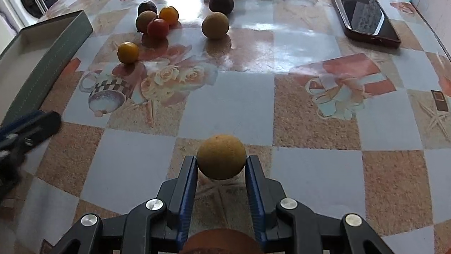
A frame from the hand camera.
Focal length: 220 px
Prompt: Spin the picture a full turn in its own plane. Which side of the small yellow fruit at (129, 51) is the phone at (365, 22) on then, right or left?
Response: Right

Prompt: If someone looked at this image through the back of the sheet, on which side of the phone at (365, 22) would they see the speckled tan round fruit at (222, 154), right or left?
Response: Right

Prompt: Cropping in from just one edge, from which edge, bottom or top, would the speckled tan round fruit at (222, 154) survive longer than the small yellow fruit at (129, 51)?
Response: Top

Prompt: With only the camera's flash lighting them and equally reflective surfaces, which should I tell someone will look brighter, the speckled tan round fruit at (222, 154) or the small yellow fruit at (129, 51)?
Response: The speckled tan round fruit

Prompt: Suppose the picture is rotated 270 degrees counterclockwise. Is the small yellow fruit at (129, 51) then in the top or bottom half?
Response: Top

